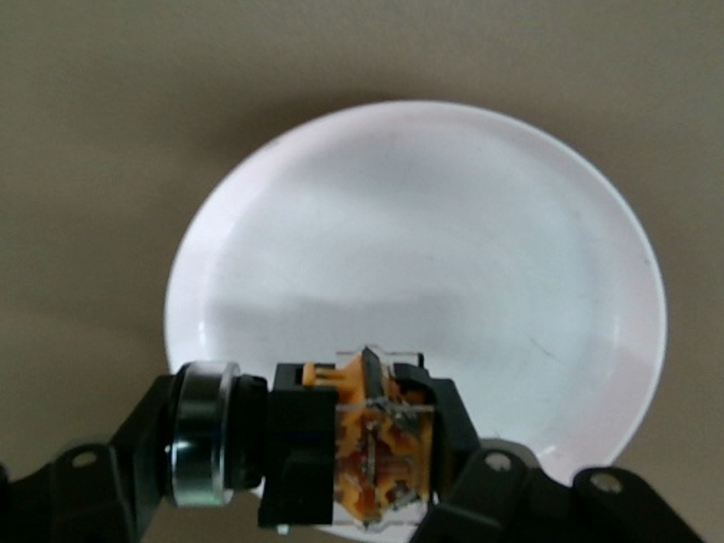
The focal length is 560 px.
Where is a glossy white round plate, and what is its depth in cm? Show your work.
Location: (440, 230)
Opposite edges: (206, 203), (664, 336)
Size in pixels = sqrt((664 - 206)^2 + (336 - 203)^2) = 477 px
Actual size: about 17.2 cm
Distance from the camera = focal length * actual size / size in pixels = 560 * 17.2 / 477 = 20.2 cm
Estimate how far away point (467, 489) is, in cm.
10.3
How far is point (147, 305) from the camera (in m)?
0.23
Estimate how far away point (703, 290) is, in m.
0.22
